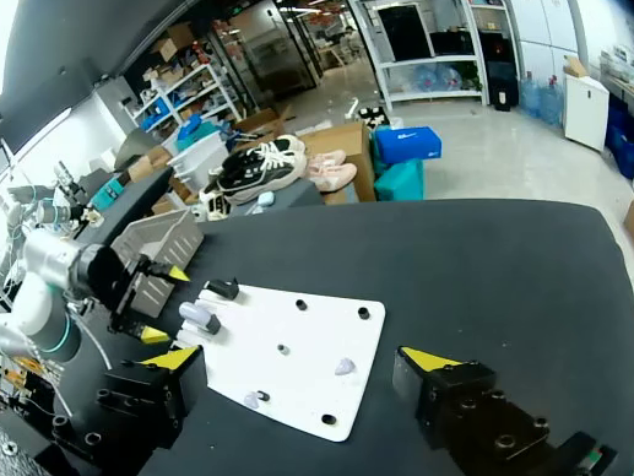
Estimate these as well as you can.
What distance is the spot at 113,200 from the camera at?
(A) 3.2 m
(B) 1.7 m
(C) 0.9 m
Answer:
B
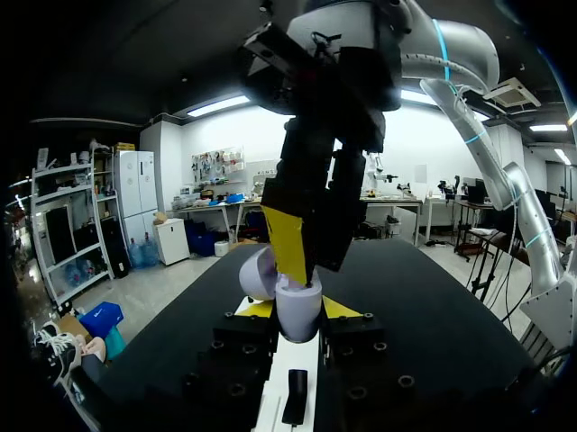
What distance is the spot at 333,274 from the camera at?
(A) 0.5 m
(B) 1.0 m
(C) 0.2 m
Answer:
A
